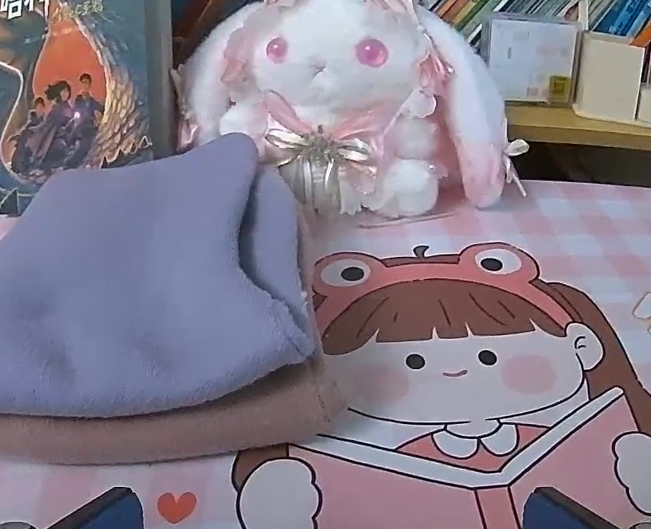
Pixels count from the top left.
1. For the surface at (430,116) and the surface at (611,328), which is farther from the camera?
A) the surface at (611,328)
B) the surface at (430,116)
B
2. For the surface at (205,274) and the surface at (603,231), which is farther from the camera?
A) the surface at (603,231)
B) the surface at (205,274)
A
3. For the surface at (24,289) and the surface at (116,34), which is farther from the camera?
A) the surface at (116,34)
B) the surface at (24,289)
A
